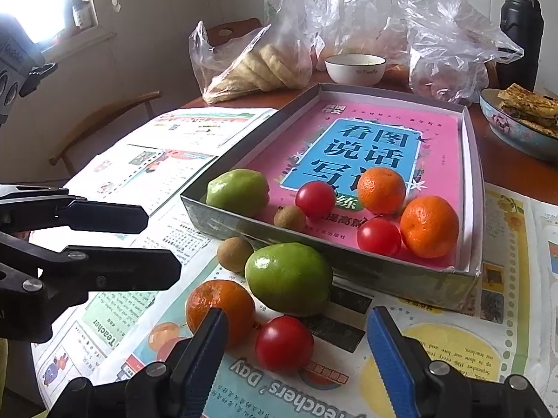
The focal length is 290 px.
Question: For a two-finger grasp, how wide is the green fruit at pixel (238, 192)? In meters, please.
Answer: 0.048

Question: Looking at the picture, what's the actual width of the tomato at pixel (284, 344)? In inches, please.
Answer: 1.2

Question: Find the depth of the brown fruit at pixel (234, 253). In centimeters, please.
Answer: 19.4

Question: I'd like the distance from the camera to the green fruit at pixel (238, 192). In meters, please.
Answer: 0.204

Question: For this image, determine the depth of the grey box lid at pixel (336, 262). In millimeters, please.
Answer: 179

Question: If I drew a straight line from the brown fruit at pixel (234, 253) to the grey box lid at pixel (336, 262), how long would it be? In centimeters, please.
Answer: 7.0

